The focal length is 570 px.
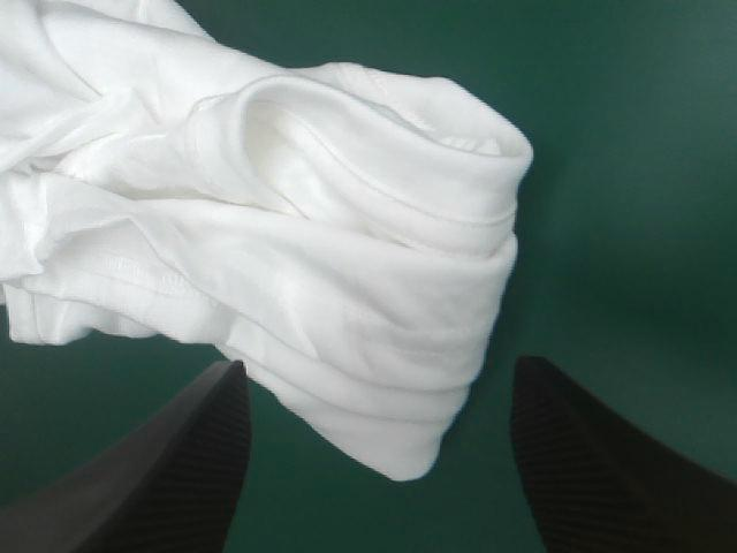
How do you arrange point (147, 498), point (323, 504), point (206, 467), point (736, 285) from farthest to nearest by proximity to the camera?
point (323, 504), point (736, 285), point (206, 467), point (147, 498)

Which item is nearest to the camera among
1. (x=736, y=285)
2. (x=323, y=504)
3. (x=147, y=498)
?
(x=147, y=498)

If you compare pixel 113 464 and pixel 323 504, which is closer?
pixel 113 464

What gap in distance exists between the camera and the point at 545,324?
0.569 ft

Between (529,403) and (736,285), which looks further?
(736,285)

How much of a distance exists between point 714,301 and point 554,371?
6.7 centimetres

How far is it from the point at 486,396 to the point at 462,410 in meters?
0.011

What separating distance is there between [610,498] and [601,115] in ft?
0.371

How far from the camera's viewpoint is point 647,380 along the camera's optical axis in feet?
0.510

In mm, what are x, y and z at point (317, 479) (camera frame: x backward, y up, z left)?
(-233, -94, 20)

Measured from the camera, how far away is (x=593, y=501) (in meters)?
0.082

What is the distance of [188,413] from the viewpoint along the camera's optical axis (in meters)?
0.095

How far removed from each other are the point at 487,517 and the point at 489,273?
87 mm

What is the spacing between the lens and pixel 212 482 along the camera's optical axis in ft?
0.327

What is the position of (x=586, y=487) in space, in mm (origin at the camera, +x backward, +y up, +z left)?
(-85, -35, -32)

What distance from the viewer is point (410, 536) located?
206 mm

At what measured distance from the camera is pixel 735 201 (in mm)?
141

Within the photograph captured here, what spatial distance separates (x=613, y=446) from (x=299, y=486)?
182 millimetres

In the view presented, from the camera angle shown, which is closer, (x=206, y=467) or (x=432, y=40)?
(x=206, y=467)

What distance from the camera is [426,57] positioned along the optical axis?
18.7 centimetres

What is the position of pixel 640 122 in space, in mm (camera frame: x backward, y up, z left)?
(-153, 34, -73)

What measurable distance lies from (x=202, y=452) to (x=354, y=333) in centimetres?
7.9

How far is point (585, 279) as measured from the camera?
0.543ft
